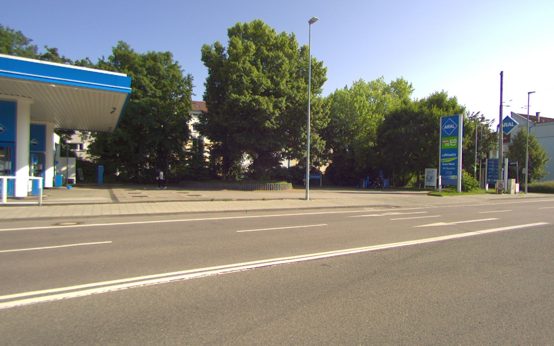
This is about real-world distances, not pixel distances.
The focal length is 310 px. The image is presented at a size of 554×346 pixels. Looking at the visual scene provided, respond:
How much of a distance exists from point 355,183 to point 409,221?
27455 mm

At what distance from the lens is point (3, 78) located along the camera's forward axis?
12.2 meters

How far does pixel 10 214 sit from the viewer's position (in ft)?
32.0

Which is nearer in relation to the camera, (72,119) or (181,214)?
(181,214)

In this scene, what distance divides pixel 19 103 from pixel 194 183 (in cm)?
1598

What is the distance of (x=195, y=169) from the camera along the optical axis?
30.4 m

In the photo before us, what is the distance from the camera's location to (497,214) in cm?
1177

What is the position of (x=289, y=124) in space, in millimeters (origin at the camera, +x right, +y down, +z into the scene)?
(1331, -4976, 32891)

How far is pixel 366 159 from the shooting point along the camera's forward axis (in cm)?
4251

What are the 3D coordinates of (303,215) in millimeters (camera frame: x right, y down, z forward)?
(961, 1473, 11060)

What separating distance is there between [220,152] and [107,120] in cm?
1733

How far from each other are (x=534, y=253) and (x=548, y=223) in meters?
4.99

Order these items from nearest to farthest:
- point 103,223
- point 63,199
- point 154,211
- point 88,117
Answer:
point 103,223, point 154,211, point 63,199, point 88,117

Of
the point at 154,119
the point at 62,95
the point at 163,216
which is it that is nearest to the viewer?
the point at 163,216

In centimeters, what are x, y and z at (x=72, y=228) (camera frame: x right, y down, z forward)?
(-529, 137, 801)

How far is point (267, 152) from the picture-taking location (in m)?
31.5

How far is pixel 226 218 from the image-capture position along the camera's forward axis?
999cm

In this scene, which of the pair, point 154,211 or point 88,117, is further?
point 88,117

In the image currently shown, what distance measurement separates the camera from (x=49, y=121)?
22.6 m

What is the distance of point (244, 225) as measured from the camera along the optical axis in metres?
8.69

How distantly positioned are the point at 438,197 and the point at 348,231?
17142mm

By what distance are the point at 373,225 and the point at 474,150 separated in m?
32.4

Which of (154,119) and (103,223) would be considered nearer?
(103,223)
